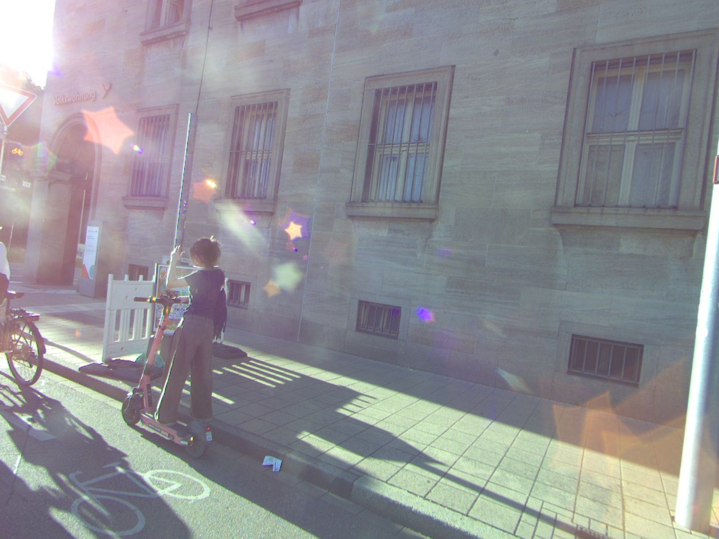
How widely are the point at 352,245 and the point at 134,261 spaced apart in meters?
6.27

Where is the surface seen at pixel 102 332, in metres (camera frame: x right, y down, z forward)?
(-4.46, 1.05, 7.46)

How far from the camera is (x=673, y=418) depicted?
554cm

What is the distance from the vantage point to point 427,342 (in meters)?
7.13

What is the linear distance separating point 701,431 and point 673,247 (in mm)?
2134

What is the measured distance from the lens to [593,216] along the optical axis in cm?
607

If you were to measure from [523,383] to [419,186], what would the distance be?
11.4 ft

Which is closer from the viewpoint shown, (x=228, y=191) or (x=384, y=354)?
(x=384, y=354)

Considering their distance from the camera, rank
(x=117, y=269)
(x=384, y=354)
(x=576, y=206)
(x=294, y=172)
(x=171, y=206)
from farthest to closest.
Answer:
1. (x=117, y=269)
2. (x=171, y=206)
3. (x=294, y=172)
4. (x=384, y=354)
5. (x=576, y=206)

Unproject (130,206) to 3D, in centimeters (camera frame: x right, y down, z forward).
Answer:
(-581, -152, 1103)

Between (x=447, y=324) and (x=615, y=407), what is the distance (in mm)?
2414

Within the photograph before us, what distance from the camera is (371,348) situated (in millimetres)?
7558

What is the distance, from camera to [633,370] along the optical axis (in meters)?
5.96

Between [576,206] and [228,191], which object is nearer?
[576,206]

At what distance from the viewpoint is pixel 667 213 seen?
18.7 ft

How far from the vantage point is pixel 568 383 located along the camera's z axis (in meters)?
6.12

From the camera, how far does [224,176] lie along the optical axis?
9.52m

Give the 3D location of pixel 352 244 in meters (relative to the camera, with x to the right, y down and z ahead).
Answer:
(-0.14, -0.43, 7.93)

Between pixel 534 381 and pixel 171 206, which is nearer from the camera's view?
pixel 534 381

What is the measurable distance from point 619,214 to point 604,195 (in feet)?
1.94

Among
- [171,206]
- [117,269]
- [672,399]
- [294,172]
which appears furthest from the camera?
[117,269]

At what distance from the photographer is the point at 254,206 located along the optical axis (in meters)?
8.98

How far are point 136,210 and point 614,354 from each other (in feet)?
34.7
